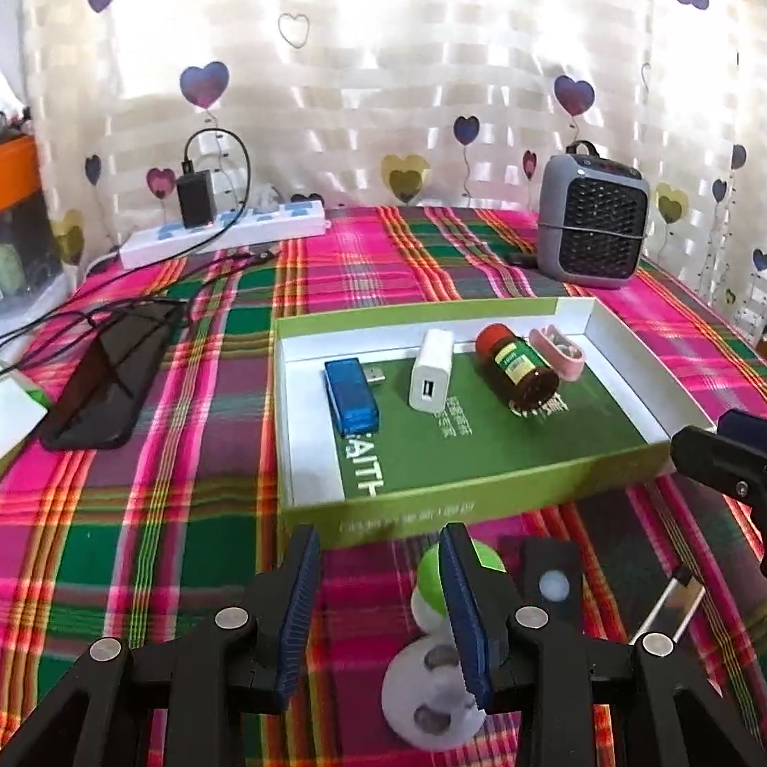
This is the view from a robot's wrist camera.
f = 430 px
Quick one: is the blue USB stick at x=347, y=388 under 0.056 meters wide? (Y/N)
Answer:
Y.
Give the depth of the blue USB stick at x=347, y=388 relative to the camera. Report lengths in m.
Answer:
0.238
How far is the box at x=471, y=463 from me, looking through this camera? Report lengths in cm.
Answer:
21.9
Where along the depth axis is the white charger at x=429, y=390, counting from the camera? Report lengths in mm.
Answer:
238
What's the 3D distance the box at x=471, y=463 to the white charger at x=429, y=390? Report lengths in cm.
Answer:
4.8
